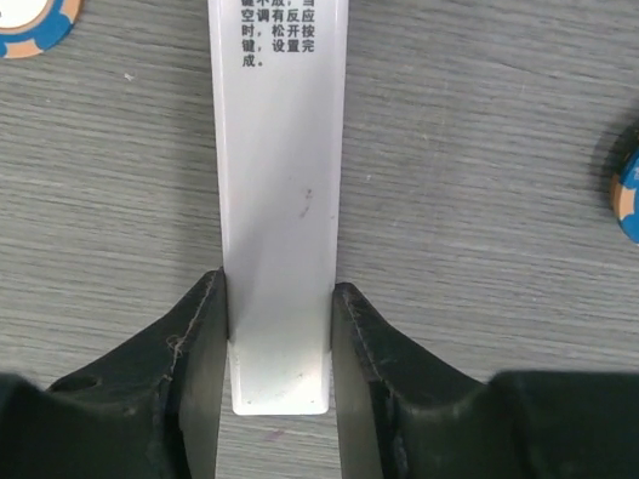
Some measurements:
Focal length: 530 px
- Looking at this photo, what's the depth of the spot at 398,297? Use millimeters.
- About 170 millimeters.
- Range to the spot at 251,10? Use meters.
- Estimated at 0.104 meters.
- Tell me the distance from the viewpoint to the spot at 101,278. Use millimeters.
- Approximately 160 millimeters.
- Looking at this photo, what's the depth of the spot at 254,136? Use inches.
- 4.6 inches, roughly.
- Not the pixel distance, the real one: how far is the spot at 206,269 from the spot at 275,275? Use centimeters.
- I'd say 3.7 centimeters.
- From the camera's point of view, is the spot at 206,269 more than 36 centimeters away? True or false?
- false
